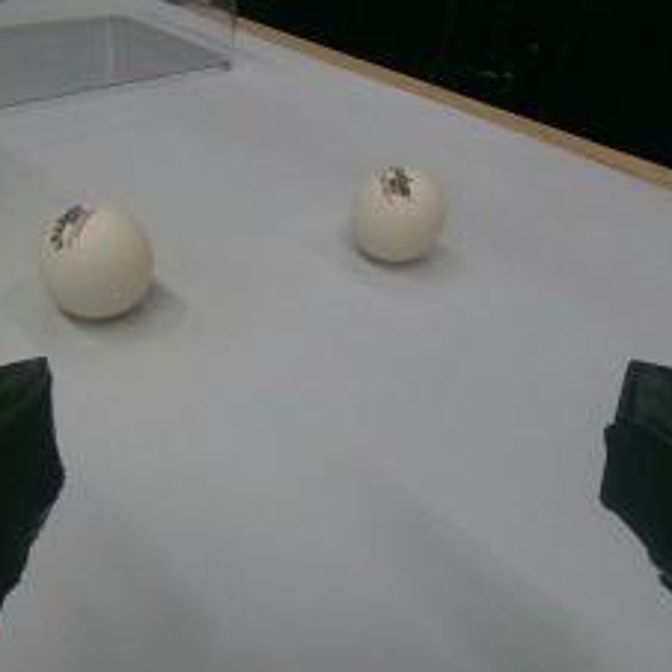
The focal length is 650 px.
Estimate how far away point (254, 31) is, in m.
0.57
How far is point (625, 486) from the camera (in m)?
0.09
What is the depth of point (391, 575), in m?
0.17
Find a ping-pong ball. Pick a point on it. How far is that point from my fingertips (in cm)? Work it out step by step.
Where the fingertips would meet: at (314, 394), depth ≈ 11.2 cm
Ping-pong ball: at (96, 251), depth ≈ 21.2 cm
Ahead = object depth - fingertip depth = 21.2 - 11.2 = 10.0 cm
Right of the fingertips ≈ -6.4 cm
Down from the fingertips ≈ -4.1 cm
Total distance = sqrt(ahead^2 + right^2 + down^2) = sqrt(10.0^2 + (-6.4)^2 + (-4.1)^2) = 12.6 cm
